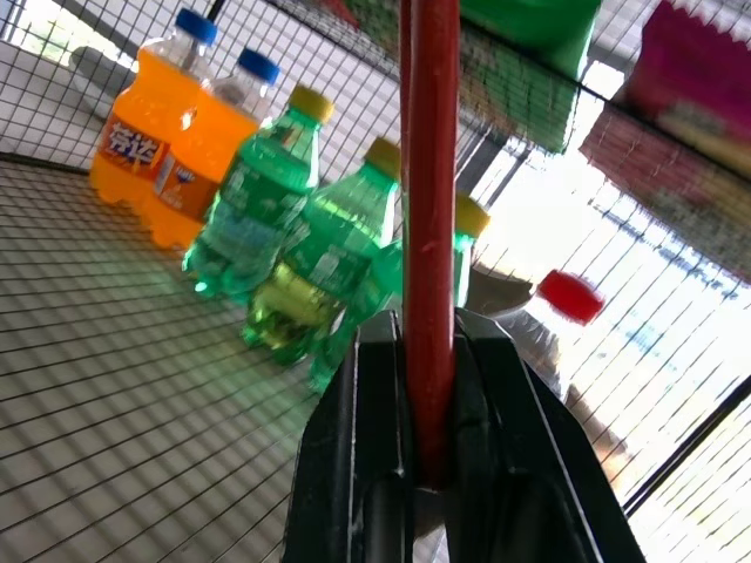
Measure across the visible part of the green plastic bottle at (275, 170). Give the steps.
Real size: about 15.6 cm
Edges: (214, 294), (315, 92)
Size in the image = sqrt((315 - 214)^2 + (294 - 92)^2) = 226 px
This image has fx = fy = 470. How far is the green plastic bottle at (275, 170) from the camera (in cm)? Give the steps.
Distance = focal length * real size / size in the image = 470 * 15.6 / 226 = 32.4 cm
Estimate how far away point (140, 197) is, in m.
0.355
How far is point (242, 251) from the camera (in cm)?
31.8
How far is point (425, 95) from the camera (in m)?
0.065
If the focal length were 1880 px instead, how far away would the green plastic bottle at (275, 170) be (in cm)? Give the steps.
Distance = focal length * real size / size in the image = 1880 * 15.6 / 226 = 129.8 cm
